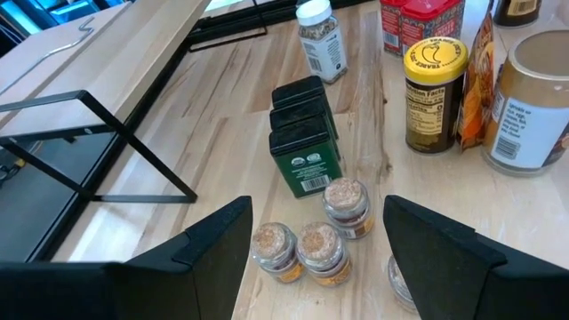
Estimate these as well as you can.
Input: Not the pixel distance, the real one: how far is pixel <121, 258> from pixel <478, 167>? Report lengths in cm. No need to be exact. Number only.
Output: 42
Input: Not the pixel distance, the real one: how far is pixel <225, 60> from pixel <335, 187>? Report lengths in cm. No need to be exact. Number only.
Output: 46
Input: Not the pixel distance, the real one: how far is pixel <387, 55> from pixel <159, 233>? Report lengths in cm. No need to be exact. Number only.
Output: 41
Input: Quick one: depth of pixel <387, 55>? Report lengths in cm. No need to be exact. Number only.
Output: 43
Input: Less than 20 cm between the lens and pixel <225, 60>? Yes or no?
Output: No.
